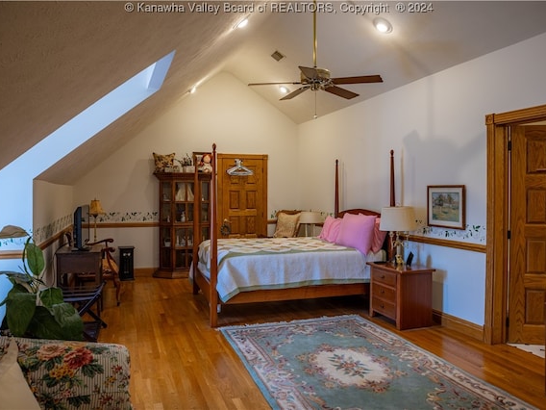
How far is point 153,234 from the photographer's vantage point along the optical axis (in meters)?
7.54

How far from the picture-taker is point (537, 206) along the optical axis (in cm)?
400

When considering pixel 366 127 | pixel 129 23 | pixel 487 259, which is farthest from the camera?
pixel 366 127

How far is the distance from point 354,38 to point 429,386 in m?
3.60

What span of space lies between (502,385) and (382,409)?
3.28ft

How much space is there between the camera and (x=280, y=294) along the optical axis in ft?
15.6

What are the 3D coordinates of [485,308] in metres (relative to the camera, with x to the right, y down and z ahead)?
(1.94, 0.94, 4.02)

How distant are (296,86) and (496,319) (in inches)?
169

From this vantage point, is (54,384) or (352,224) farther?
(352,224)

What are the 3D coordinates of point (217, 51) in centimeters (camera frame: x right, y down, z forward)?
(-63, -175, 508)

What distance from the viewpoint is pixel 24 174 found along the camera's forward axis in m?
4.10

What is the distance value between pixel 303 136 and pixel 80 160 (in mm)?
4054

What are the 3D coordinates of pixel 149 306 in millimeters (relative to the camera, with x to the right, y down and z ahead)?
(-1479, 1215, 5340)

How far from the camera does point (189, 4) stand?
8.33 ft

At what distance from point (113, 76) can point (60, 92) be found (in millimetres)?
529

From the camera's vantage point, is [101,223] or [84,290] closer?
[84,290]

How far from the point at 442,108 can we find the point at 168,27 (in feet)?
9.84

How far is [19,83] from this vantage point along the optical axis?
1725 mm

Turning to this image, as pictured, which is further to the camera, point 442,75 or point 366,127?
point 366,127

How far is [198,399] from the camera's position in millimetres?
2917

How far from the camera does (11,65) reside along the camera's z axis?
1.54 metres

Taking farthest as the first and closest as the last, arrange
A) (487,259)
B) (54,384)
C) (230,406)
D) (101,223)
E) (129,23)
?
(101,223) → (487,259) → (230,406) → (129,23) → (54,384)

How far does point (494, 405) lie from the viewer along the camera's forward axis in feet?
9.17
